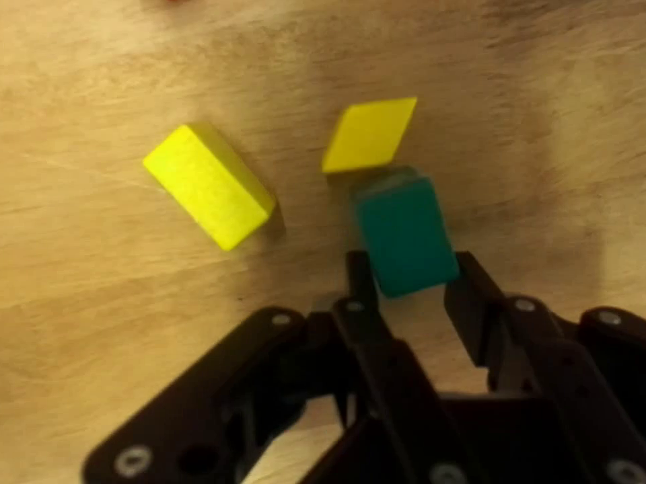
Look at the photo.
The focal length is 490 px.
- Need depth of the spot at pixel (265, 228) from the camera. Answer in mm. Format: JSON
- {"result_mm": 179}
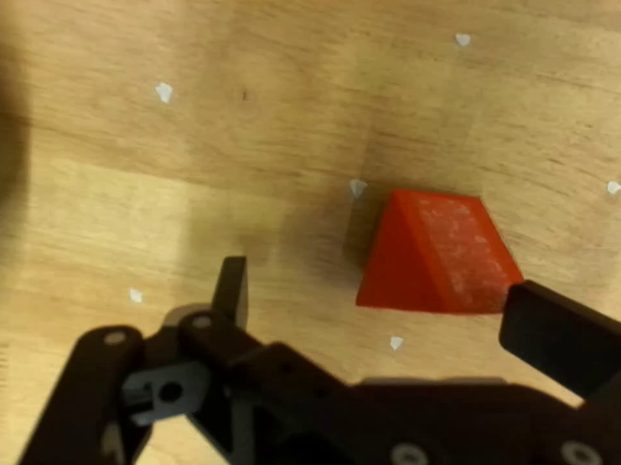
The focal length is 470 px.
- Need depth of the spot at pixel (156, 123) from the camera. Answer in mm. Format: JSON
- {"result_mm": 155}
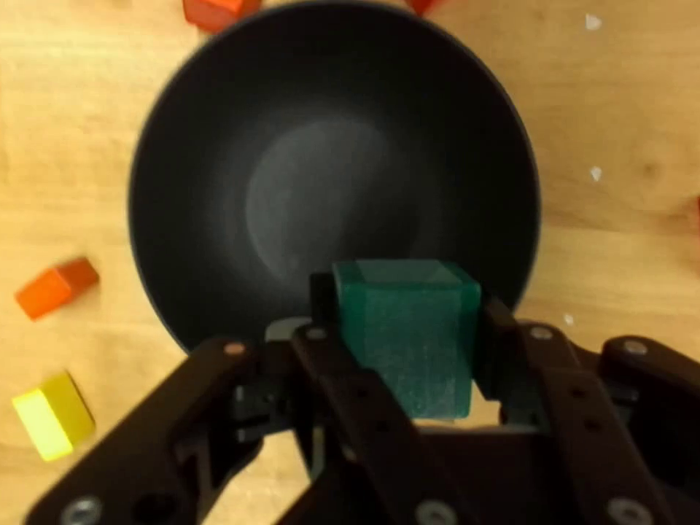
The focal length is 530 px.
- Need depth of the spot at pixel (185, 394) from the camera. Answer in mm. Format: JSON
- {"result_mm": 99}
